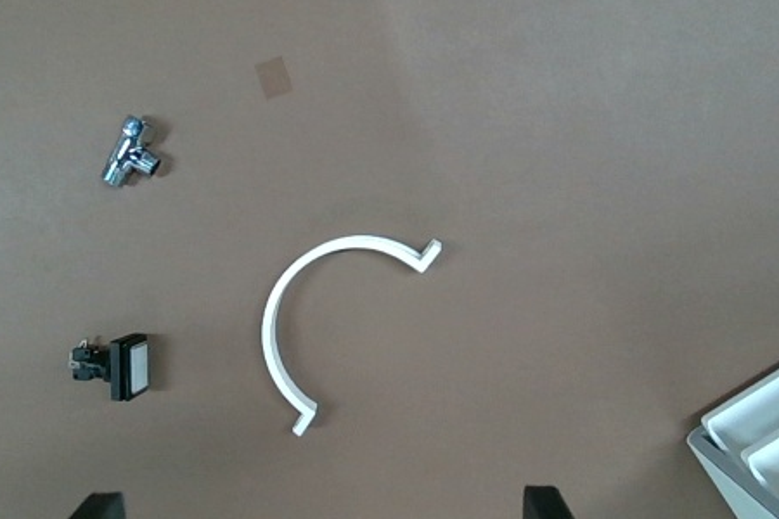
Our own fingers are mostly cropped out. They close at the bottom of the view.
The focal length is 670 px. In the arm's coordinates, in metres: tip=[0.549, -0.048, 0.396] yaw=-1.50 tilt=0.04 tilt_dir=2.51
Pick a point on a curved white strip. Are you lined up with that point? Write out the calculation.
Curved white strip: at (418, 260)
Where the gripper would land: (371, 267)
Offset right in the picture ~ 0.039 m
Offset up in the picture ~ 0.008 m
Picture right, in the arm's axes = (cos(yaw), sin(yaw)) = (cos(-1.50), sin(-1.50)) = (0.071, -0.997)
Picture up, in the arm's axes = (-sin(yaw), cos(yaw)) = (0.997, 0.071)
Move = offset right * picture right + offset up * picture up = 0.039 * (0.071, -0.997) + 0.008 * (0.997, 0.071) = (0.011, -0.038) m
Goal = tip + move = (0.549, -0.048) + (0.011, -0.038) = (0.560, -0.086) m
Length of the move = sqrt(0.011**2 + (-0.038)**2) = 0.040 m
Lined up (within 0.02 m)? 0.040 >= 0.02, so no
